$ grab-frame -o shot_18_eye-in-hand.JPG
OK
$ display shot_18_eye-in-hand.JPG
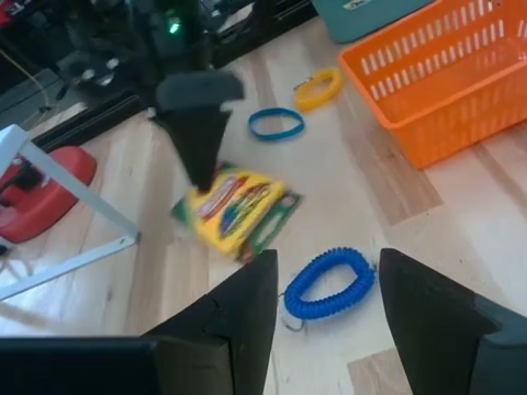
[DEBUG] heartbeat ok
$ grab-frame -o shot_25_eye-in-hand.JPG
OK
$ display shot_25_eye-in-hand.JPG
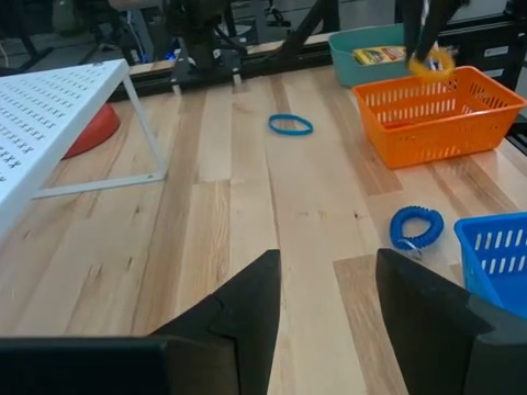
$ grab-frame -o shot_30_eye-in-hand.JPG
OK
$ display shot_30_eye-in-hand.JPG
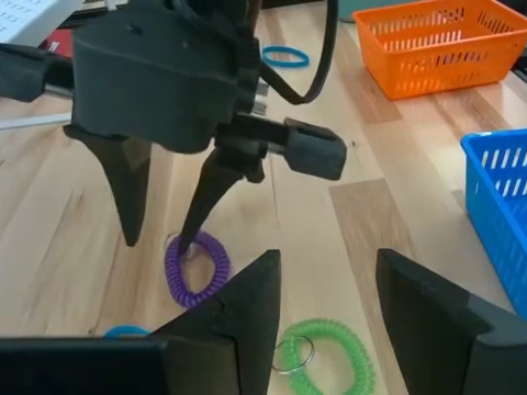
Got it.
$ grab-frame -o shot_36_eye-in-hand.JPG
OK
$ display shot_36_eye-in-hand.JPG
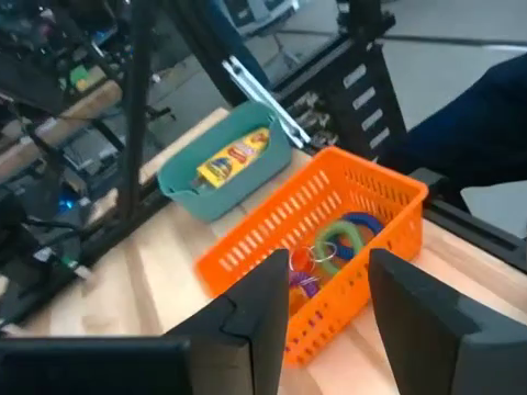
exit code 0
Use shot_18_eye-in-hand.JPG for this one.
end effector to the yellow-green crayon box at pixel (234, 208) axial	17.3 cm
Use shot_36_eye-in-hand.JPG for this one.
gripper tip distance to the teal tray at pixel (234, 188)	30.3 cm
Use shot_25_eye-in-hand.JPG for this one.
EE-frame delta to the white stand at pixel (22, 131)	20.1 cm to the left / 1.8 cm up / 14.6 cm forward
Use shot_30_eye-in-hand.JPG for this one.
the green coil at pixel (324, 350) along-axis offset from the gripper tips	6.0 cm
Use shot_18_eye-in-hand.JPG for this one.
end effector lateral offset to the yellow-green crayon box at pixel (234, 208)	6.4 cm to the left
